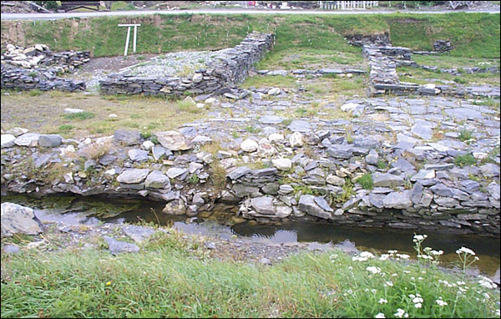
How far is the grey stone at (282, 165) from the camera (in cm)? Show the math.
Edge pixels: (272, 163), (292, 163)
Real size ≈ 36.7 cm
Apparent size = 292 − 272 = 20 px
Focal length ≈ 380 px
Depth = focal length × real size / apparent size = 380 × 36.7 / 20 = 697.3 cm
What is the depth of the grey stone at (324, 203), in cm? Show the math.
Edge pixels: (316, 196), (331, 212)
Real size ≈ 36.3 cm
Apparent size = √((331 − 316)² + (212 − 196)²) = 22 px
Depth = focal length × real size / apparent size = 380 × 36.3 / 22 = 627.0 cm
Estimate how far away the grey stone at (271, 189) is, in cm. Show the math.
Edge pixels: (261, 188), (279, 188)
Real size ≈ 32.3 cm
Apparent size = 279 − 261 = 18 px
Depth = focal length × real size / apparent size = 380 × 32.3 / 18 = 681.9 cm
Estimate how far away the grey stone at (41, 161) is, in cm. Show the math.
Edge pixels: (34, 165), (51, 156)
Real size ≈ 39.6 cm
Apparent size = √((51 − 34)² + (165 − 156)²) = 19 px
Depth = focal length × real size / apparent size = 380 × 39.6 / 19 = 792.0 cm
